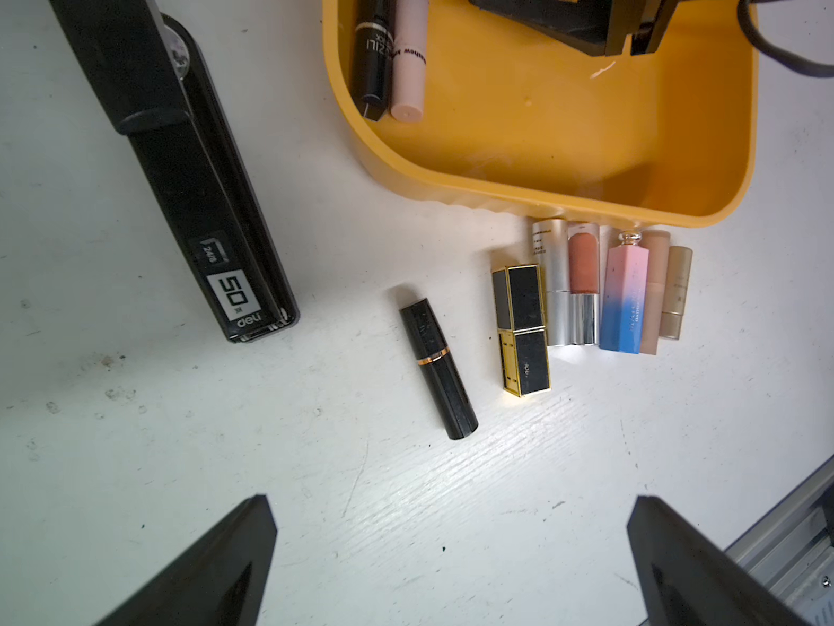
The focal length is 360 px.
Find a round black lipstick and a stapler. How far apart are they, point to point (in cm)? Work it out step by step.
Round black lipstick: pixel (437, 367), depth ≈ 20.3 cm
Stapler: pixel (198, 193), depth ≈ 14.2 cm
Offset in the image plane ≈ 11.7 cm
Depth offset = 20.3 - 14.2 = 6.1 cm
Straight-line distance = sqrt(offset in the image plane^2 + depth offset^2) = sqrt(11.7^2 + 6.1^2) = 13.2 cm
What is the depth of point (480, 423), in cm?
23.0
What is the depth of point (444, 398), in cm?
20.5
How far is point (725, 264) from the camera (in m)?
0.300
